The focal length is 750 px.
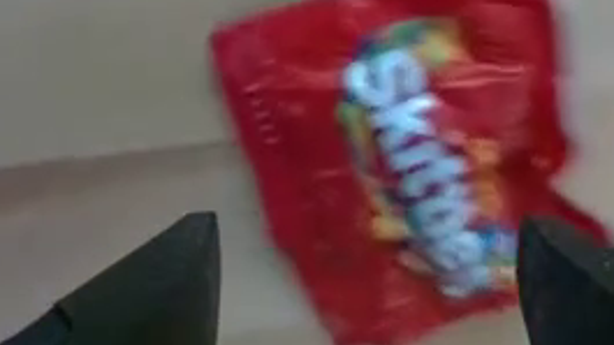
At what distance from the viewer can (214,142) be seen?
0.163 meters

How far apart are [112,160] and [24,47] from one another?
1.18 inches

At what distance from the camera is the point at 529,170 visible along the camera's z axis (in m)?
0.155

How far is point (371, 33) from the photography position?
149mm

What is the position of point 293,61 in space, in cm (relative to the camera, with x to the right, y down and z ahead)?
(-0.3, -2.3, 15.2)

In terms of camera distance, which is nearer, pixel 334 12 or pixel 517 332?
pixel 334 12

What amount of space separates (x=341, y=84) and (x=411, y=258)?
0.040 meters

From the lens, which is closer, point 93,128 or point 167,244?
point 167,244

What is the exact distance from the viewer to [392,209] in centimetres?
15.6

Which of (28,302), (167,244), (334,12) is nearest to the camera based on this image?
(167,244)

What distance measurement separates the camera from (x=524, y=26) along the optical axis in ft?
0.483

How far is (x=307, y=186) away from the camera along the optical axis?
159 millimetres

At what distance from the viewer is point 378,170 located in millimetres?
153

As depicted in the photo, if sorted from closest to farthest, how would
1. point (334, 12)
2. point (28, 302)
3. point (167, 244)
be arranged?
point (167, 244) → point (334, 12) → point (28, 302)

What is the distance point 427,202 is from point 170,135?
0.056m

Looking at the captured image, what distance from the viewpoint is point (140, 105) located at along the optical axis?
0.524 ft

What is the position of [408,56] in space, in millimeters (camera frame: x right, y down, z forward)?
(20, -23, 149)

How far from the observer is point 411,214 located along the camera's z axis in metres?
0.155

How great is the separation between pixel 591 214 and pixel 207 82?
92 millimetres

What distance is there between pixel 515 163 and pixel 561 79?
0.019 meters

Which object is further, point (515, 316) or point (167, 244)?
point (515, 316)

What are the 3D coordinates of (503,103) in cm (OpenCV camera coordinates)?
(3.9, -1.4, 15.0)
